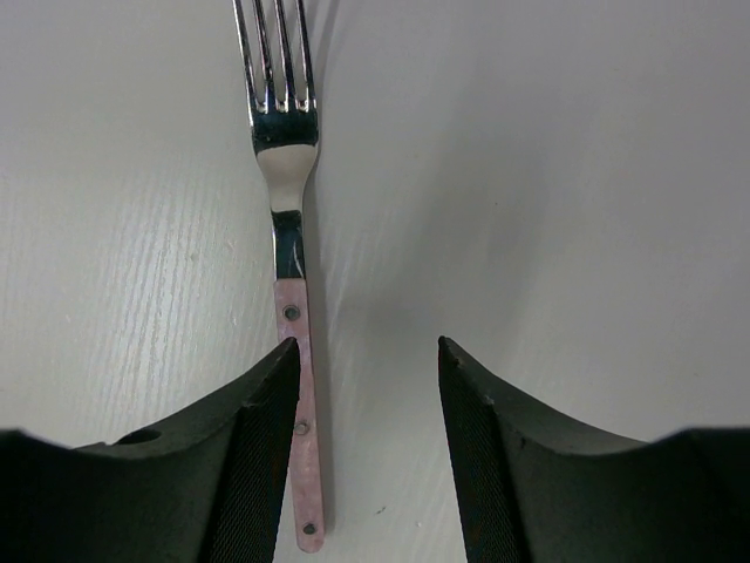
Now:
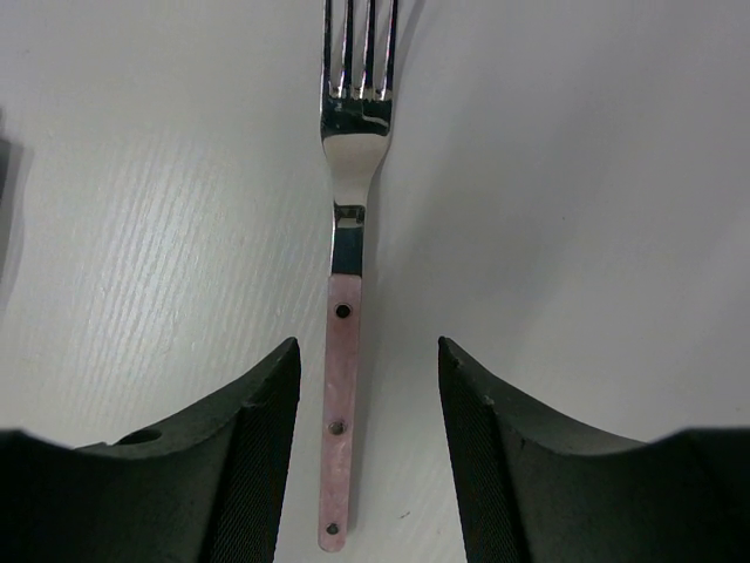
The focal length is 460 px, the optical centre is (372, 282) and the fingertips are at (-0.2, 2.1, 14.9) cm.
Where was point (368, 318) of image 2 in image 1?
[318, 319]
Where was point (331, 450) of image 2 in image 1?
[297, 450]
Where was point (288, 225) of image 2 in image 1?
[234, 237]
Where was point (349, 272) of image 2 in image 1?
[293, 276]
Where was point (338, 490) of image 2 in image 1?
[309, 490]
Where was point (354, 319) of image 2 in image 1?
[303, 321]
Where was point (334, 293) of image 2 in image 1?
[281, 297]
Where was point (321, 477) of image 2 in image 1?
[292, 477]
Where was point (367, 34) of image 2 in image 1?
[283, 51]
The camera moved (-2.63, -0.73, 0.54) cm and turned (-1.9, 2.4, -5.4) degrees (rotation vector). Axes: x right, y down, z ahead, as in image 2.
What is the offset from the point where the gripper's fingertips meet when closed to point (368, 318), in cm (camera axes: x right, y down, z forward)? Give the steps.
Same point in image 1: (318, 319)
Lens distortion: small
Corrected for the turn = (318, 319) rotated by (1.9, -2.4, 5.4) degrees = (296, 298)
Parallax in x = 296 − 368 = -72 px
Pixels from centre = 296 − 372 = -76 px
Depth = (focal length × move right − pixels from centre × move ahead) ÷ parallax = (460 × (-2.63) − (-76) × 0.54) ÷ (-72) = (-1209.8 − (-41.04)) ÷ (-72) = -1168.76 ÷ (-72) = 16.2 cm
Right of the camera = (x − centre x) × depth ÷ focal length = (368 − 372) × 16.2 ÷ 460 = -0.1 cm
Down from the camera = (y − centre y) × depth ÷ focal length = (318 − 282) × 16.2 ÷ 460 = 1.3 cm
Offset = (right, down, depth) − fingertips = (-0.1, 1.3, 16.2) − (-0.2, 2.1, 14.9) = (0.1, -0.8, 1.3) cm
Would the fingertips close on that exact spot? maybe
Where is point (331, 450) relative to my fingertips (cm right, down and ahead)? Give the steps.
Same point in image 1: (297, 450)
Lens distortion: small
Corrected for the turn = (297, 450) rotated by (1.9, -2.4, 5.4) degrees = (263, 426)
Parallax in x = 263 − 331 = -68 px
Pixels from centre = 263 − 372 = -109 px
Depth = (focal length × move right − pixels from centre × move ahead) ÷ parallax = (460 × (-2.63) − (-109) × 0.54) ÷ (-68) = (-1209.8 − (-58.86)) ÷ (-68) = -1150.94 ÷ (-68) = 16.9 cm
Right of the camera = (x − centre x) × depth ÷ focal length = (331 − 372) × 16.9 ÷ 460 = -1.5 cm
Down from the camera = (y − centre y) × depth ÷ focal length = (450 − 282) × 16.9 ÷ 460 = 6.2 cm
Offset = (right, down, depth) − fingertips = (-1.5, 6.2, 16.9) − (-0.2, 2.1, 14.9) = (-1.3, 4.1, 2.0) cm
Would the fingertips close on that exact spot? no
